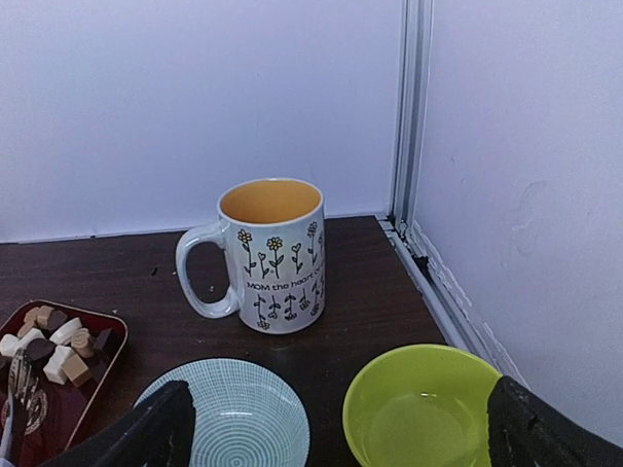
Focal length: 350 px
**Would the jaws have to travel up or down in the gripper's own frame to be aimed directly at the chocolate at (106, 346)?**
down

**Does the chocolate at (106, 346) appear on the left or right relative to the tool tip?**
left

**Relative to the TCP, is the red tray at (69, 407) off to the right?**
no

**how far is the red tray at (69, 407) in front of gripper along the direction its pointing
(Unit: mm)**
about 58 mm

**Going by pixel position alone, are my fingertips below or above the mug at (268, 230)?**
below

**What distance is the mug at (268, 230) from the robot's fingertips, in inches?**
about 6.5 in

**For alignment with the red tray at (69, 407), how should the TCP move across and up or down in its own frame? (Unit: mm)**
left by 223 mm, then down by 140 mm

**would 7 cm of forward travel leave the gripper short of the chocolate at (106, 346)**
yes

